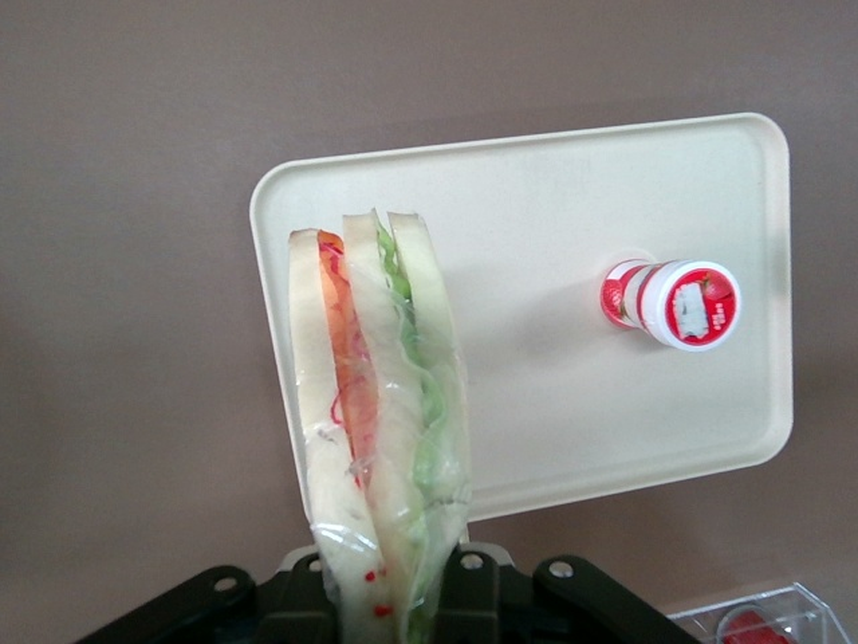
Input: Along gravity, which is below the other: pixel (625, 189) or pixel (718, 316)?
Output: pixel (625, 189)
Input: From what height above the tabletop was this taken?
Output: ~357 millimeters
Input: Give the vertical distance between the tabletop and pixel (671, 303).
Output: ~84 millimeters
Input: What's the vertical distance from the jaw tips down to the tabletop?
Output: ~203 millimeters
